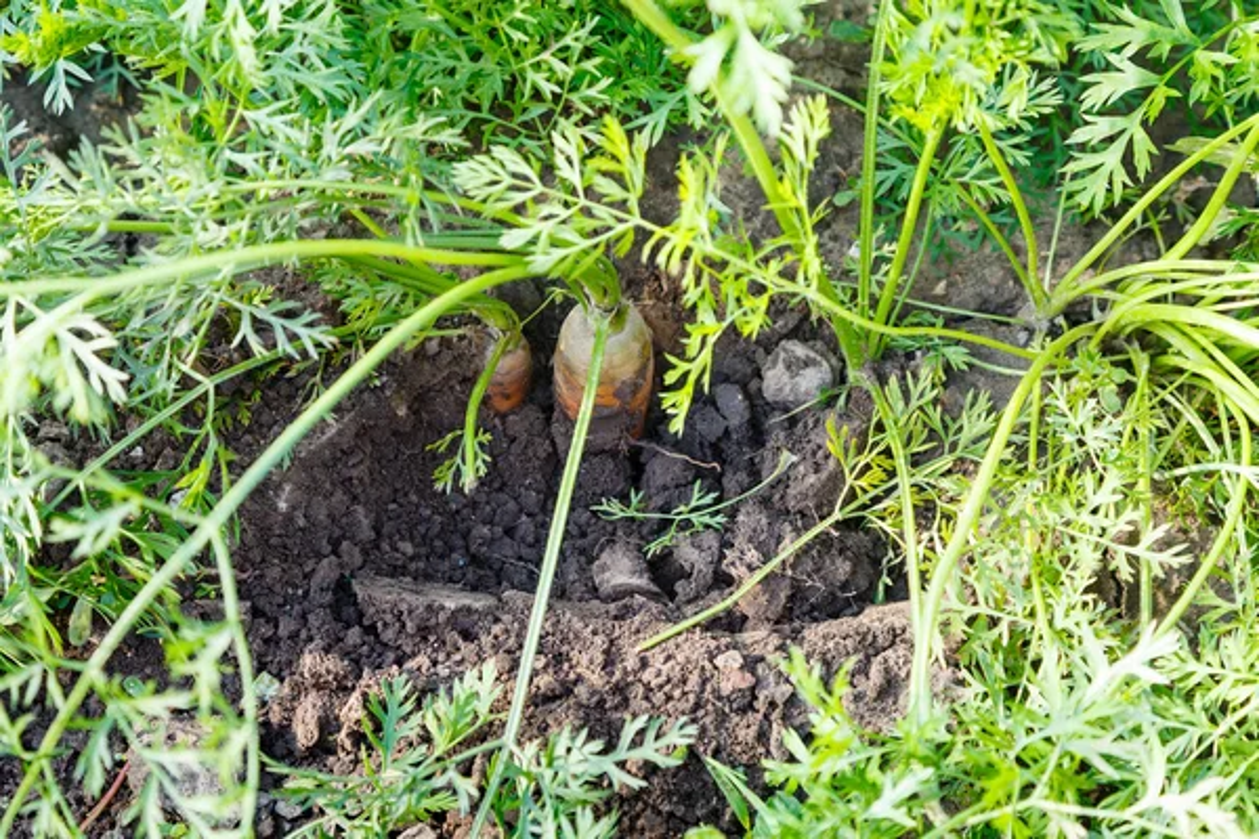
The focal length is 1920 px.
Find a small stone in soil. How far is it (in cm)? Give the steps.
Location: (796, 374)
Edges: (762, 384), (829, 366)
Apparent size = √((829 - 762)² + (384 - 366)²) = 69 px
Real size ≈ 2.6 cm
Depth = focal length · real size / apparent size = 1920 · 2.6 / 69 = 72.3 cm
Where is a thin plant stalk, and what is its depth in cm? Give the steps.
Location: (546, 571)
Edges: (479, 835), (605, 315)
Apparent size = √((605 - 479)² + (835 - 315)²) = 535 px
Real size ≈ 17.6 cm
Depth = focal length · real size / apparent size = 1920 · 17.6 / 535 = 63.2 cm
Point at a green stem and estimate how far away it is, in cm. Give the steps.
Location: (968, 525)
Edges: (909, 718), (1085, 324)
Apparent size = √((1085 - 909)² + (718 - 324)²) = 432 px
Real size ≈ 13.1 cm
Depth = focal length · real size / apparent size = 1920 · 13.1 / 432 = 58.2 cm
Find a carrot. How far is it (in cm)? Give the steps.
Location: (613, 374)
Edges: (582, 307), (620, 435)
Apparent size = √((620 - 582)² + (435 - 307)²) = 134 px
Real size ≈ 4.9 cm
Depth = focal length · real size / apparent size = 1920 · 4.9 / 134 = 70.2 cm
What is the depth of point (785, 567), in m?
0.691
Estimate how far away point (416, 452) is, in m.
0.732
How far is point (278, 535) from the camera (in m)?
0.698
